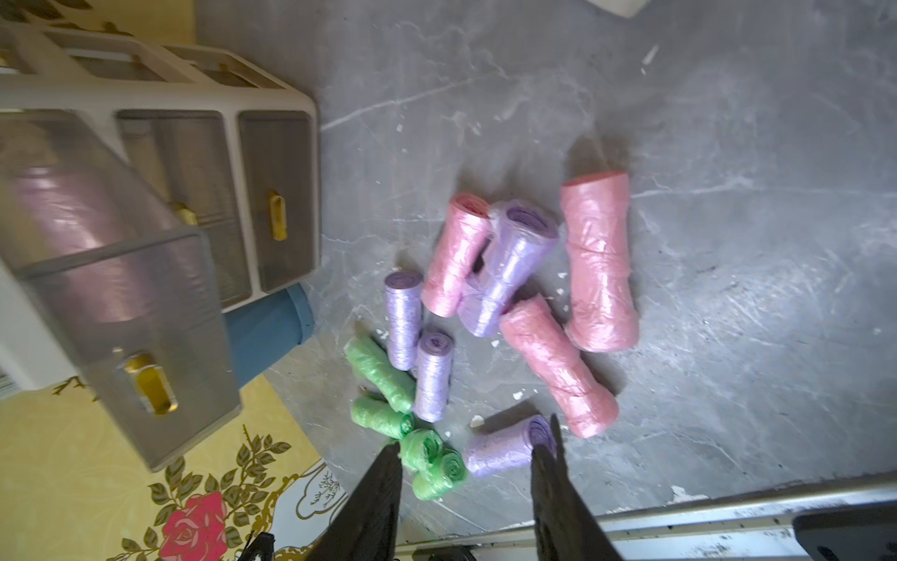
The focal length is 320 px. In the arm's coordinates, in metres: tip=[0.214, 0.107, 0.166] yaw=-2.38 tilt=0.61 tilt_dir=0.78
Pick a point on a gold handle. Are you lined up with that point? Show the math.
Gold handle: pixel (275, 201)
Going straight down, the gripper lands at: (586, 282)
Gap right in the picture ≈ -0.300 m
Gap up in the picture ≈ 0.010 m
Picture right, in the arm's axes = (cos(yaw), sin(yaw)) = (cos(-2.38), sin(-2.38)) = (-0.724, -0.690)
Picture up, in the arm's axes = (-sin(yaw), cos(yaw)) = (0.690, -0.724)
Move = gap right · picture right + gap up · picture up = -0.300 · (-0.724, -0.690) + 0.010 · (0.690, -0.724) = (0.224, 0.200) m
Goal = tip + move = (0.214, 0.107) + (0.224, 0.200) = (0.438, 0.307) m
Length of the move = √(0.224² + 0.200²) = 0.300 m
Lined up (within 0.02 m)? 0.300 ≥ 0.02, so no
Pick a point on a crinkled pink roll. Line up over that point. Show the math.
Crinkled pink roll: pixel (530, 330)
Going straight down, the gripper lands at: (586, 282)
Gap right in the picture ≈ -0.031 m
Gap up in the picture ≈ -0.046 m
Picture right, in the arm's axes = (cos(yaw), sin(yaw)) = (cos(-2.38), sin(-2.38)) = (-0.724, -0.690)
Picture up, in the arm's axes = (-sin(yaw), cos(yaw)) = (0.690, -0.724)
Move = gap right · picture right + gap up · picture up = -0.031 · (-0.724, -0.690) + (-0.046) · (0.690, -0.724) = (-0.009, 0.055) m
Goal = tip + move = (0.214, 0.107) + (-0.009, 0.055) = (0.205, 0.162) m
Length of the move = √((-0.009)² + 0.055²) = 0.056 m
Lined up to begin with (within 0.02 m)? 0.056 ≥ 0.02, so no
